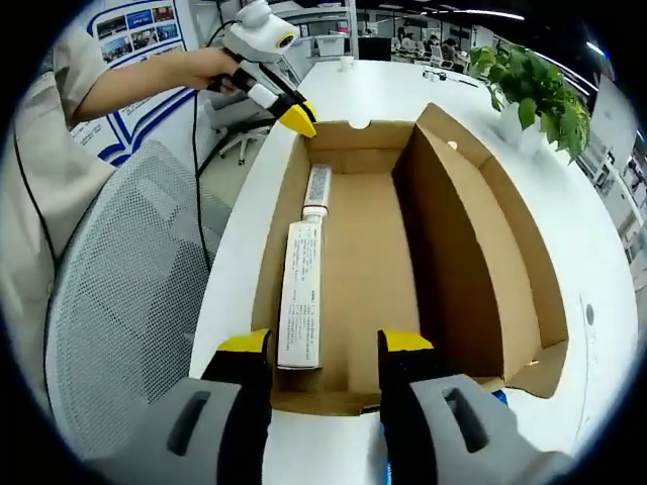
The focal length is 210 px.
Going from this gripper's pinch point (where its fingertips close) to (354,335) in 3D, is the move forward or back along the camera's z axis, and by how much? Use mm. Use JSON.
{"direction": "forward", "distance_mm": 54}

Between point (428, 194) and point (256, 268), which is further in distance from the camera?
point (256, 268)

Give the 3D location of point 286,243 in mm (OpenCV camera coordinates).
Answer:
(-33, 3, 183)

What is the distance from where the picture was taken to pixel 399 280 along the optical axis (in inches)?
8.16

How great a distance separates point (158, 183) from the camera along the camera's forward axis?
0.666ft

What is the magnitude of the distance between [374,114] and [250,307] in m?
0.482

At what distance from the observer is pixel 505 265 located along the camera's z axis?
5.38 inches

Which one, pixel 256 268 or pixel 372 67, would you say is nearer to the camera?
pixel 256 268

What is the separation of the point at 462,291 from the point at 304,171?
22.1cm

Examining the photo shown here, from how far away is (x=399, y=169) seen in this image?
285 millimetres

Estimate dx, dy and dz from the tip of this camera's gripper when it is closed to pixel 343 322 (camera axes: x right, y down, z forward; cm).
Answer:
(0.6, 2.4, 6.3)

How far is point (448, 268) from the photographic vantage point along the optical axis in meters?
0.165

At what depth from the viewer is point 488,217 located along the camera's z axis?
16.9 centimetres

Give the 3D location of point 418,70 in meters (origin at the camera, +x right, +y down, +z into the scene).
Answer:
(0.540, -0.977, 0.853)

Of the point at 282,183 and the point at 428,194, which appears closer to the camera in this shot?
the point at 282,183

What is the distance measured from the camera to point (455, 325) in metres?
0.138

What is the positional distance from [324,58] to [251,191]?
6.748 ft

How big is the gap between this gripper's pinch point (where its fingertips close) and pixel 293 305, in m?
0.037

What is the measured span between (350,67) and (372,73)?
13.4 cm

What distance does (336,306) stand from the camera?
20.0 cm

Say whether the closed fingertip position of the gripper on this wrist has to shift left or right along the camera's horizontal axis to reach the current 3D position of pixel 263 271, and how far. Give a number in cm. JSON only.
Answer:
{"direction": "left", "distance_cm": 5.3}

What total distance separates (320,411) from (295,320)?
0.212 ft

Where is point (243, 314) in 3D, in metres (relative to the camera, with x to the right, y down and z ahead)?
(-0.087, 0.081, 0.205)

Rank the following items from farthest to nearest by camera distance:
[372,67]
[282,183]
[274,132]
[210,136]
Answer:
[210,136] > [372,67] > [274,132] > [282,183]

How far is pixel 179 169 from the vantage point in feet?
0.743

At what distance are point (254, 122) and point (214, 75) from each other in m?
1.939

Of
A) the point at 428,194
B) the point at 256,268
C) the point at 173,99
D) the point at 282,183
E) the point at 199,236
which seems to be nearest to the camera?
the point at 282,183
